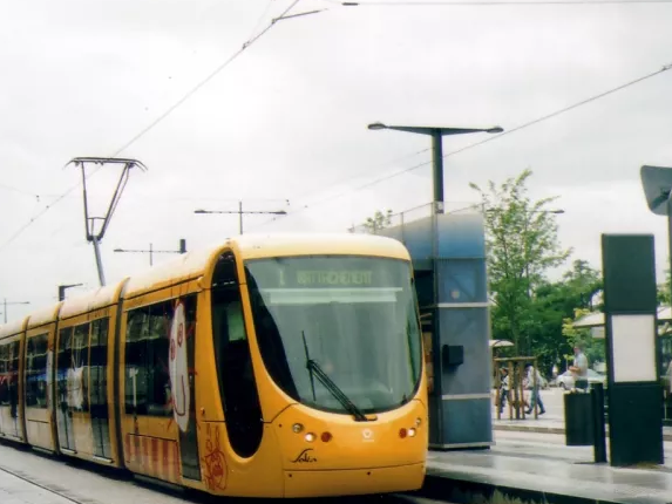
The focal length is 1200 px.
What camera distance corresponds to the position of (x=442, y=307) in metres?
19.6

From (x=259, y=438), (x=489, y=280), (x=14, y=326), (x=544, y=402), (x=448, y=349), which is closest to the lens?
(x=259, y=438)

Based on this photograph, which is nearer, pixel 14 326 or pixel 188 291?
pixel 188 291

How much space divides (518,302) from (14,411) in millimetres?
14918

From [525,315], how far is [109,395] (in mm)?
18900

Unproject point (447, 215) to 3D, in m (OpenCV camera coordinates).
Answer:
(1.87, -0.62, 19.99)

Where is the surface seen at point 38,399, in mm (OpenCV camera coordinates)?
(-6324, 3136, 25759)

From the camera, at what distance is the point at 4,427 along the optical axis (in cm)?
3090

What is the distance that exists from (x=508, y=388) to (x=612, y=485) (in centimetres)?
2384

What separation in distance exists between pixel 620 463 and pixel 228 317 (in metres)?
6.02

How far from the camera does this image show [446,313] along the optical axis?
19.7 meters

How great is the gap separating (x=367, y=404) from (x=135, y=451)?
5.82 m

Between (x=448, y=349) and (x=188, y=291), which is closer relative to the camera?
(x=188, y=291)

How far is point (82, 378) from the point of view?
20.9 meters

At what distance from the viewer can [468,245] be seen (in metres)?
20.0

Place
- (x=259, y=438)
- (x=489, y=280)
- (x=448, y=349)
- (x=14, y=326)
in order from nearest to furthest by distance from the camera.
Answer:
(x=259, y=438), (x=448, y=349), (x=14, y=326), (x=489, y=280)

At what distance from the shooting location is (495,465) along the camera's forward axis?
16.5 metres

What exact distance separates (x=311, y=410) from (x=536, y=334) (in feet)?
102

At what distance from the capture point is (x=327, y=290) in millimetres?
13132

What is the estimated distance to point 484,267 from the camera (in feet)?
65.7

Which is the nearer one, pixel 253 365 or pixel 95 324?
pixel 253 365

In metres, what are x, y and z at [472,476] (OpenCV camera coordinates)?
(1.69, 2.79, 14.71)

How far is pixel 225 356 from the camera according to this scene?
13.3 m
